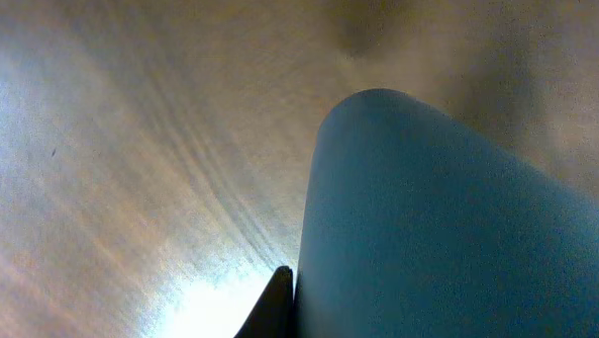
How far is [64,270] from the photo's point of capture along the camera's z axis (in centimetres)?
28.4

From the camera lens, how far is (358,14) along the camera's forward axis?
0.758 ft

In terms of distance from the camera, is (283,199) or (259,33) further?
(283,199)

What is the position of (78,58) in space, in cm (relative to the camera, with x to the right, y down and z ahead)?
(-15.5, -7.7, 22.9)

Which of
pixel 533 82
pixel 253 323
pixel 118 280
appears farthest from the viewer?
pixel 118 280

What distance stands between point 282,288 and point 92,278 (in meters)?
0.285

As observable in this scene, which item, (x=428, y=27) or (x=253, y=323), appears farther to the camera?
(x=428, y=27)

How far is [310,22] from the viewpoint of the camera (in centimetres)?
23.1

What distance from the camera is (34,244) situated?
0.901 ft

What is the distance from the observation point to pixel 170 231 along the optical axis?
27.8cm

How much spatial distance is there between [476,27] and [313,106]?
134mm

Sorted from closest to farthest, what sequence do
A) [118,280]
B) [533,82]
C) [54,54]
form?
[54,54]
[533,82]
[118,280]

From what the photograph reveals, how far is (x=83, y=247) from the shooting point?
278 mm

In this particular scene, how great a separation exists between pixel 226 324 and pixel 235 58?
0.243 m

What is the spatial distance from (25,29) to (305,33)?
0.190 metres

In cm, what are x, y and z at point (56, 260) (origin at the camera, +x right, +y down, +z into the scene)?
(-20.8, 7.8, 28.1)

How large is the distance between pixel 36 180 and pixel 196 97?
14.4cm

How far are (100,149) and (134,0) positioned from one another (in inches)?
4.38

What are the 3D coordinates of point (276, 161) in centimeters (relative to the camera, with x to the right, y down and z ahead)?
(-1.9, -0.6, 26.4)

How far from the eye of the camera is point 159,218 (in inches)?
10.77

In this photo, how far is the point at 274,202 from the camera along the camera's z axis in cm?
27.6

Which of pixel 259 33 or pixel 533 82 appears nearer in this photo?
pixel 259 33

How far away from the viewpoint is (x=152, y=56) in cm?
23.2
